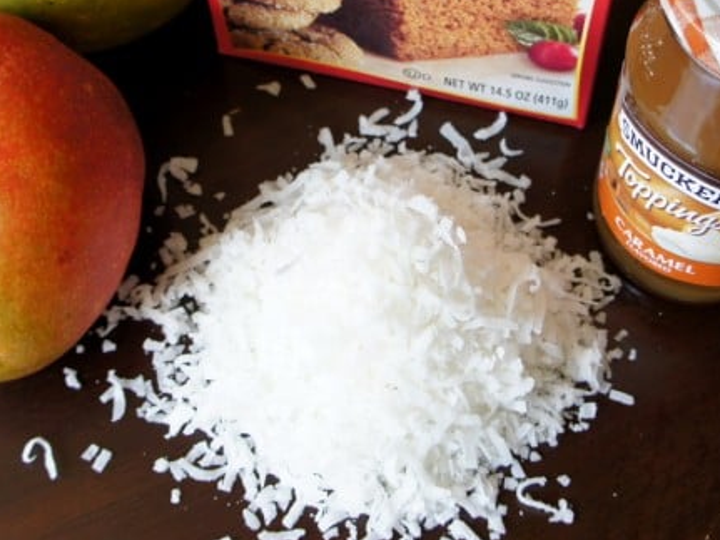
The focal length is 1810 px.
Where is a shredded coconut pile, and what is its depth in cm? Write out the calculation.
Location: (373, 340)
Endpoints: (112, 375), (598, 320)
Apparent size = sqrt((598 - 112)**2 + (375 - 320)**2) = 489 px
True size ~ 14.8 cm
Depth = focal length * true size / apparent size = 1810 * 14.8 / 489 = 54.8 cm
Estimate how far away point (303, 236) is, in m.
0.561
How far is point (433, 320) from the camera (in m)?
0.537
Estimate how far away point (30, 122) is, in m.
0.527
